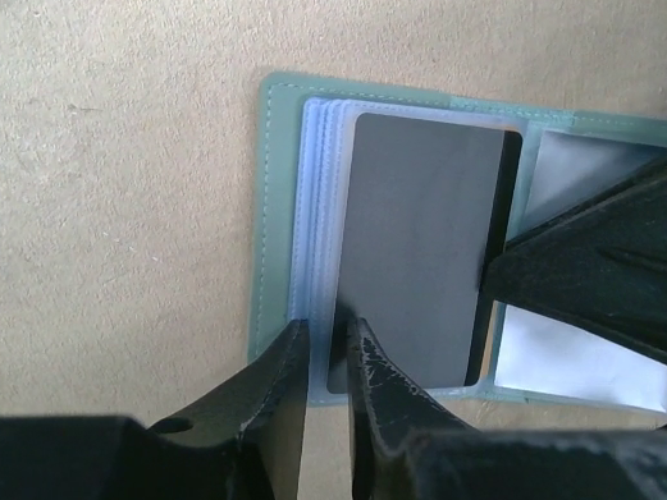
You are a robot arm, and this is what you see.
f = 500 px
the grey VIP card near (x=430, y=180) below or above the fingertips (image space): above
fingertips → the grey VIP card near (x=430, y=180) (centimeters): 5.6
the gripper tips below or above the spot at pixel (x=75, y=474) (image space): above
